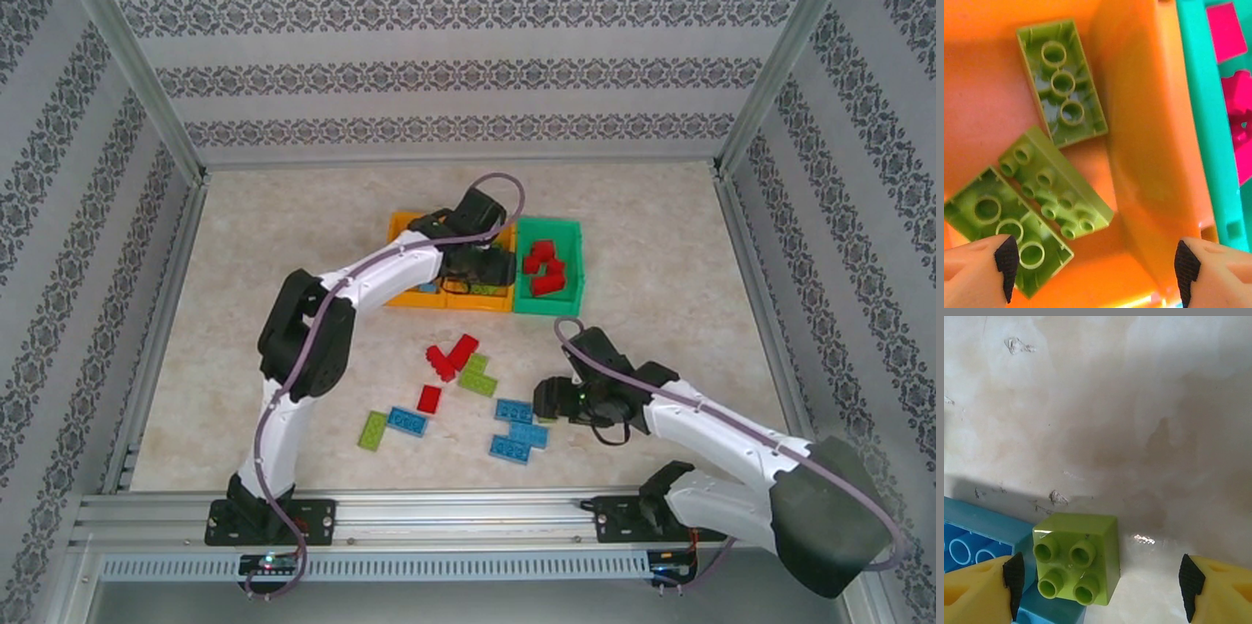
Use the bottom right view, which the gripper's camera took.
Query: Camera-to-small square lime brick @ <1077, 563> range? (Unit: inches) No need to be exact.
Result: 4in.
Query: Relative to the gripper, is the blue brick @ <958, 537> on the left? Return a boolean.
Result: True
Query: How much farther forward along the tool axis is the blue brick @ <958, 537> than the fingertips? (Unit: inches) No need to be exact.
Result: 1in.
